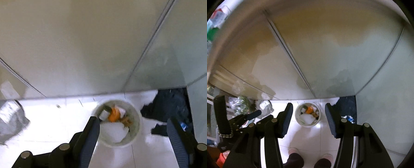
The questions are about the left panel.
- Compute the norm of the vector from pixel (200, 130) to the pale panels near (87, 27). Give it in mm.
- about 626 mm
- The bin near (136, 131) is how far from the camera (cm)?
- about 46.8 cm
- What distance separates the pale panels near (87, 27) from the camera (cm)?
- about 23.7 cm
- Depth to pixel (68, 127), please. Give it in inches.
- about 24.4 in
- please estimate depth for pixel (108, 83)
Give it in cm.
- about 53.8 cm
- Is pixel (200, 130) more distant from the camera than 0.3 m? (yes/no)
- yes
